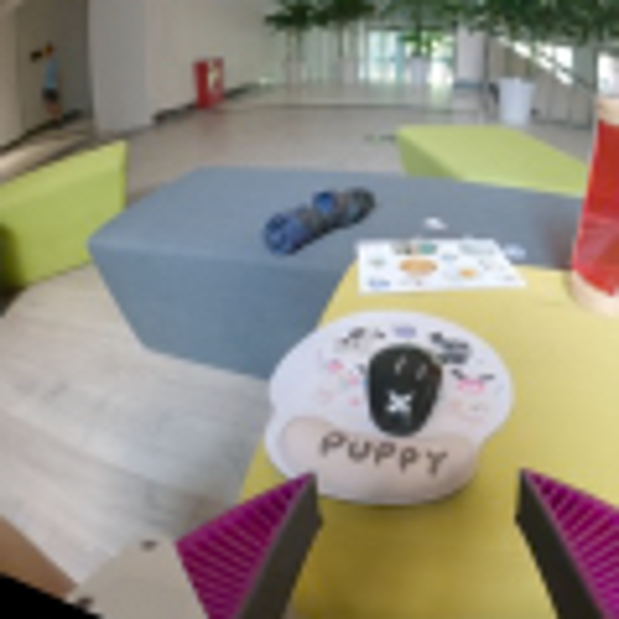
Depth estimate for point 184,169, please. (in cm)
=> roughly 290.6cm
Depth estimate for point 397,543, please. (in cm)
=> roughly 28.6cm
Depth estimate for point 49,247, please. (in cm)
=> roughly 157.3cm
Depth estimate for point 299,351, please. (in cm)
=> roughly 47.1cm
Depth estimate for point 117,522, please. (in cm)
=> roughly 75.5cm
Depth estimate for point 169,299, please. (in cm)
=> roughly 97.2cm
